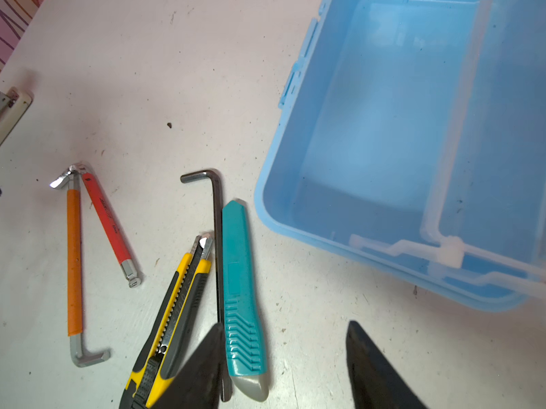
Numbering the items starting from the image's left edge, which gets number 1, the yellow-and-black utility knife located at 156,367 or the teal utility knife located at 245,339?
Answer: The yellow-and-black utility knife
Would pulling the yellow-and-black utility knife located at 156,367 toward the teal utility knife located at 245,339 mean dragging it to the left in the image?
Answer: No
